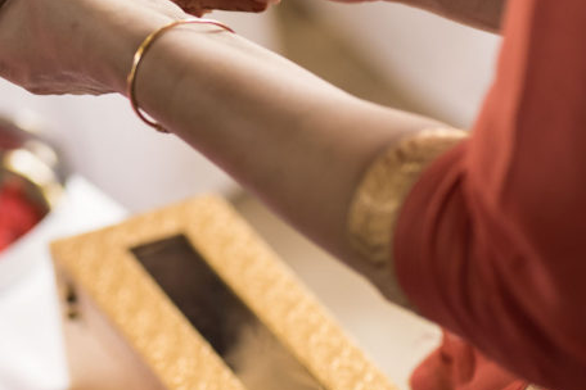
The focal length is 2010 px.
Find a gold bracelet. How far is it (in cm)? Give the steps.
Pixel: (143, 51)
Edge pixels: (130, 105), (188, 18)
Apparent span = √((188 − 130)² + (105 − 18)²) = 105 px
Real span ≈ 3.8 cm
Depth = focal length × real span ÷ apparent span = 2010 × 3.8 ÷ 105 = 72.7 cm
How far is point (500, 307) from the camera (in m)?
0.66
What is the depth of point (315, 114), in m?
0.70
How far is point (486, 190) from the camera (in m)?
0.65
